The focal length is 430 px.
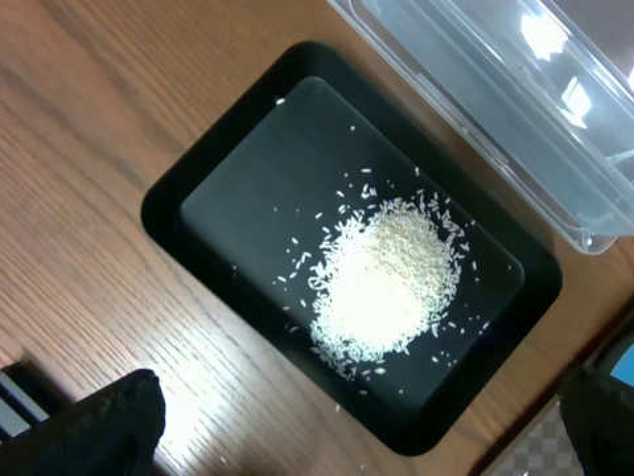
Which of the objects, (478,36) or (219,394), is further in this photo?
(219,394)

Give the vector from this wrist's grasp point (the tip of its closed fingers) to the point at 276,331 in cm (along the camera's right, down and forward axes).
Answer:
(-3.9, 3.9, 24.7)

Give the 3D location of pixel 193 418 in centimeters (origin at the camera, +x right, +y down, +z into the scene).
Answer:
(-9.5, 14.0, 34.2)

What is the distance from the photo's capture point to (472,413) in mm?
340

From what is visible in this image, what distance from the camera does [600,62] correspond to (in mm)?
346

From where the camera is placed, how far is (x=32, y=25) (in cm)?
35.8

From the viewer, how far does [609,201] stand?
26.6cm

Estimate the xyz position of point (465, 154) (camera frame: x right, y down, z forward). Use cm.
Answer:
(12.5, -7.1, 35.1)

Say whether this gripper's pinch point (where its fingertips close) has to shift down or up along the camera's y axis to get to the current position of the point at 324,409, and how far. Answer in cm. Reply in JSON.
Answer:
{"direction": "down", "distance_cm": 10.2}

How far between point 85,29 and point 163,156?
0.119 metres

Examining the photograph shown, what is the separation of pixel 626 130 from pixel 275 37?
31.2cm

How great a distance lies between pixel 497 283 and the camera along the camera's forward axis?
0.344 m

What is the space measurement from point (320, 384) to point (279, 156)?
182mm

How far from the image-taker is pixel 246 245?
346mm

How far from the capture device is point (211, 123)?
35.2 centimetres

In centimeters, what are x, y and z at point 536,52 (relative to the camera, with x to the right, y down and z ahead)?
(19.1, -16.2, 35.4)

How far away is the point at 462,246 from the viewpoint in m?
0.345

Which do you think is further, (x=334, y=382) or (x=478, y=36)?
(x=334, y=382)

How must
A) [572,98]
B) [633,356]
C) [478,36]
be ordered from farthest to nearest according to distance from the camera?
[572,98], [633,356], [478,36]

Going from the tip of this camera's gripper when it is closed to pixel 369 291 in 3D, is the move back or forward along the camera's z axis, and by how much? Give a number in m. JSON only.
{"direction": "forward", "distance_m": 0.249}

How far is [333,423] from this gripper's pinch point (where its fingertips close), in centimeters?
27.1

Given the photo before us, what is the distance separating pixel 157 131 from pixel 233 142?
6.1 centimetres

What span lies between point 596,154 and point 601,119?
14.0cm

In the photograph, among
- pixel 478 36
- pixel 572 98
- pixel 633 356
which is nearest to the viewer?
pixel 478 36

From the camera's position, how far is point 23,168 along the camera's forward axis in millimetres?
352

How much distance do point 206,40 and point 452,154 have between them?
0.725 ft
